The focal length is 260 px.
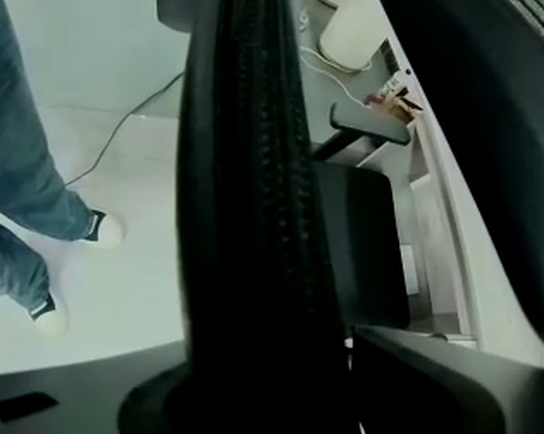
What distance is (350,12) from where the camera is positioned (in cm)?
95.7

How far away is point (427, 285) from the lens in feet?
3.112

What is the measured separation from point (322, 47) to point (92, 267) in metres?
1.452

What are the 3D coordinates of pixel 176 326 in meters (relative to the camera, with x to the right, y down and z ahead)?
(-0.362, 0.408, 0.931)

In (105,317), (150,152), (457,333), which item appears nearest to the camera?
(457,333)

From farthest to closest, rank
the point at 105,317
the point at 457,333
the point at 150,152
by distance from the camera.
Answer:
1. the point at 150,152
2. the point at 105,317
3. the point at 457,333

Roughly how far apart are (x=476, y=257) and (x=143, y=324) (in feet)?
3.530

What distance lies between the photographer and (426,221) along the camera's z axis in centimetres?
100.6

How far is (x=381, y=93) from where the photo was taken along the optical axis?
3.929 feet

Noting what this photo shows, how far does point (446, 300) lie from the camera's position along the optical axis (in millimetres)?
861

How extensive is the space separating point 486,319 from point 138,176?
1268mm

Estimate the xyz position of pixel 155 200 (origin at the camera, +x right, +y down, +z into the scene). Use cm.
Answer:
(-47.7, -6.3, 104.0)

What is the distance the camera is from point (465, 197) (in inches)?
21.47

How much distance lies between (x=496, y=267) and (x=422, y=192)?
1.916 feet

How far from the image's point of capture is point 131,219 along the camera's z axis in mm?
993

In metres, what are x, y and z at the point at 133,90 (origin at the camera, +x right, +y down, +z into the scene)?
(-0.517, -0.450, 0.849)

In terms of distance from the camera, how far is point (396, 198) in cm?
103.8

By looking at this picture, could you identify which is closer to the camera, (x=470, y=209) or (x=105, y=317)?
(x=470, y=209)

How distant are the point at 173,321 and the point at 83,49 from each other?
3.664 feet

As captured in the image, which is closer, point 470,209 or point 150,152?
point 470,209

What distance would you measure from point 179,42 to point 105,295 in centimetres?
104.7

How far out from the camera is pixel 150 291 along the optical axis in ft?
3.088
